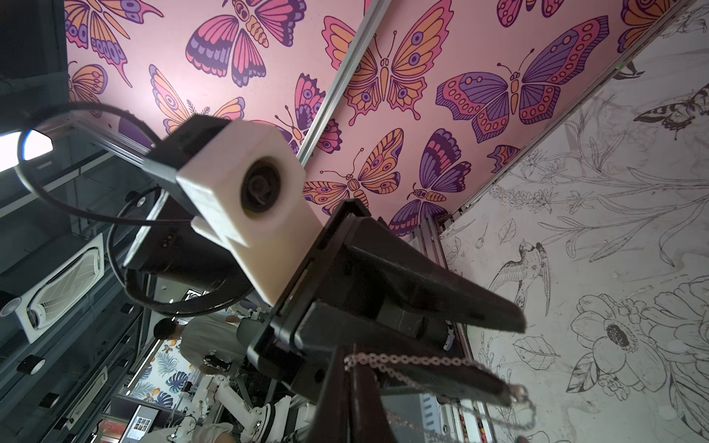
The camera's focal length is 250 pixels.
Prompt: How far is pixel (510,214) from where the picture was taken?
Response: ~47.3 centimeters

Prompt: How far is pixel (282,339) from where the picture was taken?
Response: ~10.6 centimeters

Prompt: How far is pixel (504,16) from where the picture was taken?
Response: ~44.7 centimeters

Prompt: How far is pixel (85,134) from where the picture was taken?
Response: ~64.0 centimeters

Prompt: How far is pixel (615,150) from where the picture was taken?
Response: ~36.2 centimeters

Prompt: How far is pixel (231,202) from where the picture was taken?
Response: ~7.5 centimeters

